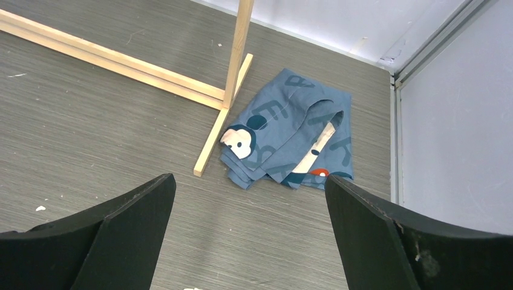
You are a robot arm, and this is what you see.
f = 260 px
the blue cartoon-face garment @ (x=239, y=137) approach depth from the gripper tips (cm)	20.1
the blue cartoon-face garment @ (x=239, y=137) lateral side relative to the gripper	left
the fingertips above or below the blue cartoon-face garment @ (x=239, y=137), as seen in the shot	below
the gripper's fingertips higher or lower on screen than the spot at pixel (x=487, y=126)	lower
